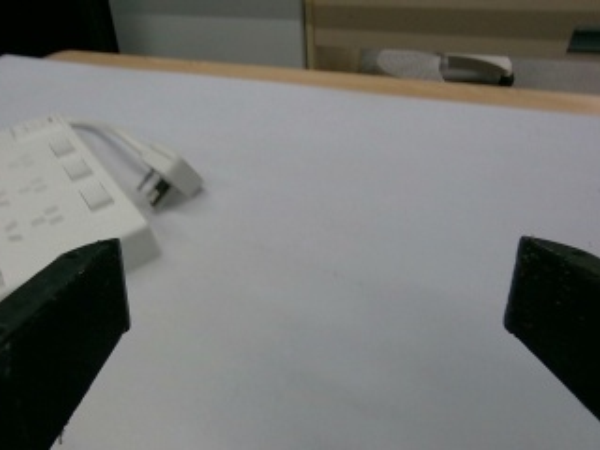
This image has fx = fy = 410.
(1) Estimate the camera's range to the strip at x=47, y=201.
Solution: Measured from the camera, the strip at x=47, y=201 is 24.7 cm away.
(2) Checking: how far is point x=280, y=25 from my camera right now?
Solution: The camera is separated from point x=280, y=25 by 146.0 cm.
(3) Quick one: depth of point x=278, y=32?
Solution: From the look of it, point x=278, y=32 is 148.0 cm from the camera.
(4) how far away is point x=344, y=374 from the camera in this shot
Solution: Point x=344, y=374 lies at roughly 17.6 cm from the camera.
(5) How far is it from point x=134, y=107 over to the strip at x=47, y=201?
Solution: Between point x=134, y=107 and the strip at x=47, y=201, the distance is 19.9 cm.
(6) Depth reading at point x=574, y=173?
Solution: The camera sees point x=574, y=173 at a depth of 28.0 cm.
